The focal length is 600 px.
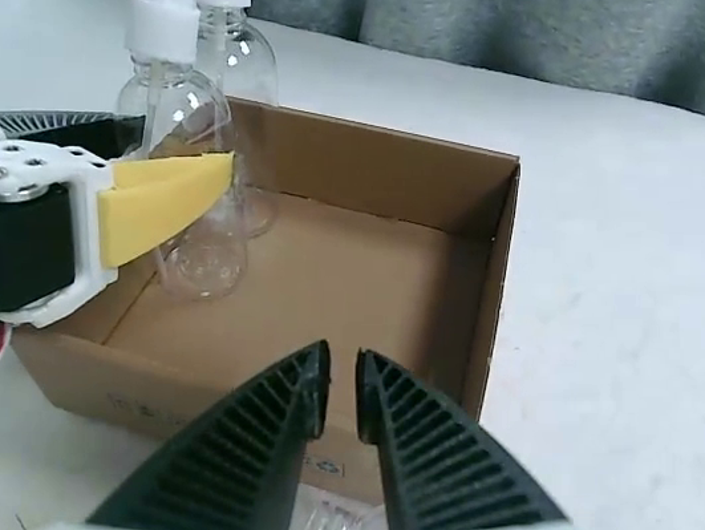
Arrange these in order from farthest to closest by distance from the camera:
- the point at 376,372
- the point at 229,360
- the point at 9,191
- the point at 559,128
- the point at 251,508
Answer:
1. the point at 559,128
2. the point at 229,360
3. the point at 9,191
4. the point at 376,372
5. the point at 251,508

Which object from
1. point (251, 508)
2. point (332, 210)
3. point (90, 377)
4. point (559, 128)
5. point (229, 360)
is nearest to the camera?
point (251, 508)

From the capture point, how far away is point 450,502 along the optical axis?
3.40 inches

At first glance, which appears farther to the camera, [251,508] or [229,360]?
[229,360]

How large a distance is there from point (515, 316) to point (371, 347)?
0.07 metres

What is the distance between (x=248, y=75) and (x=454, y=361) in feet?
0.49

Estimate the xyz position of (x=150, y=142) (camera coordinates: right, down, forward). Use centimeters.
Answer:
(-7.1, -4.3, 21.5)

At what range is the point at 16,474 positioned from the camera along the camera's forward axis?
23.1cm

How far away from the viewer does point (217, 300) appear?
282 mm

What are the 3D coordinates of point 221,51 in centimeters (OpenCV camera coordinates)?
(-4.9, -8.0, 22.9)

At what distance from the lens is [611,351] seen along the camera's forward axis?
275 millimetres

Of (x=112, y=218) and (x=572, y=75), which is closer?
(x=112, y=218)

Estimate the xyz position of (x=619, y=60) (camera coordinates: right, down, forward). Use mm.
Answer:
(174, -133, 390)

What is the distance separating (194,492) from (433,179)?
222 mm

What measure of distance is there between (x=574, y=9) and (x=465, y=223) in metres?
0.18

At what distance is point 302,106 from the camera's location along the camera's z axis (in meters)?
0.41

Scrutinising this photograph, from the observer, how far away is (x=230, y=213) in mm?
260

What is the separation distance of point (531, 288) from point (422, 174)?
80 millimetres

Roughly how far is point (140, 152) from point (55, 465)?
0.409ft

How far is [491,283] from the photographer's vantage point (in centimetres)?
26.4

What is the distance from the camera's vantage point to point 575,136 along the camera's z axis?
0.40m

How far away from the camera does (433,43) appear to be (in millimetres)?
435

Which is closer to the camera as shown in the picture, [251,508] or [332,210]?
[251,508]
